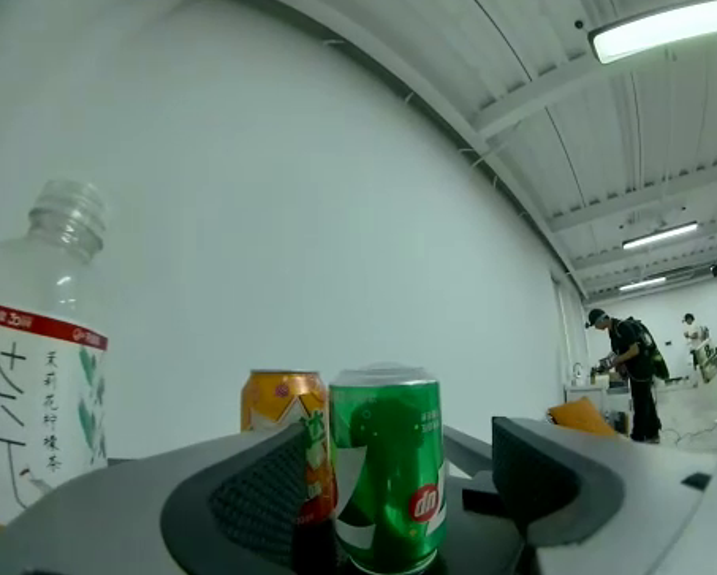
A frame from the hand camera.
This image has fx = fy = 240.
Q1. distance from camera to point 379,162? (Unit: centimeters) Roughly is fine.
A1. Approximately 102 cm.

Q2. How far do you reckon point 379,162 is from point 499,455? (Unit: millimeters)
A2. Around 1141 mm.

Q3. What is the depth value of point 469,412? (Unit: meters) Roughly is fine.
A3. Close to 0.93 m.

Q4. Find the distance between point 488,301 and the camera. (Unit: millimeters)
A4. The depth is 1293 mm.

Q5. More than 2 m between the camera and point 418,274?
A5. No

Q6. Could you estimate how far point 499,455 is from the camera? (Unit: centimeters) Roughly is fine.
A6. 6 cm or so.

